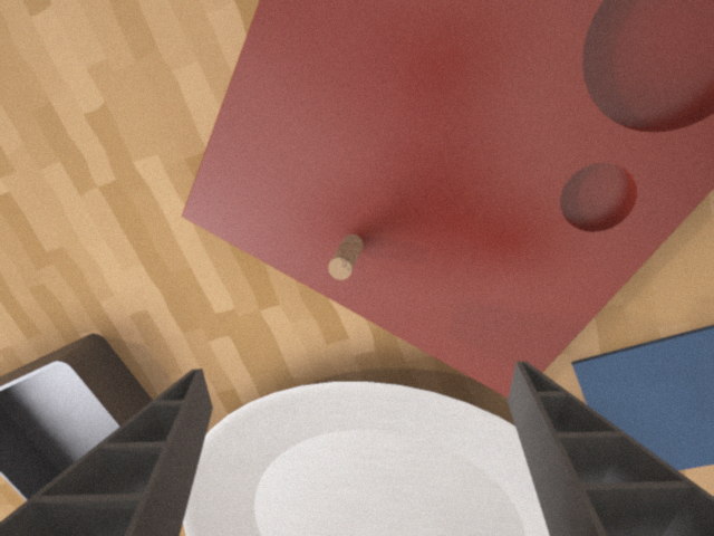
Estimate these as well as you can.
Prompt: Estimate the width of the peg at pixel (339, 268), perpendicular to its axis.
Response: 0.009 m

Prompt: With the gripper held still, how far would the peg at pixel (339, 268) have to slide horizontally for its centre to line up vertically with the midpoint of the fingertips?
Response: 0.025 m

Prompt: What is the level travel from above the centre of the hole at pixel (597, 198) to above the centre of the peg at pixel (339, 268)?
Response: 0.092 m

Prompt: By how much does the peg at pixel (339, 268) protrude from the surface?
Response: 0.025 m

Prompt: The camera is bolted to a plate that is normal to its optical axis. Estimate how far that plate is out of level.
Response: 26°

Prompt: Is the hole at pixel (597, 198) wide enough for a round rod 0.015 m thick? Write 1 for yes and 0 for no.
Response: 1

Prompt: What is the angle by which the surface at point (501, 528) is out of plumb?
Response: 90°

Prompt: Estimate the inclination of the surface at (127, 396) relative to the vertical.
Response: 0°

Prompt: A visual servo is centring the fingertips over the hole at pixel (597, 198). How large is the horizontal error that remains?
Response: 0.087 m

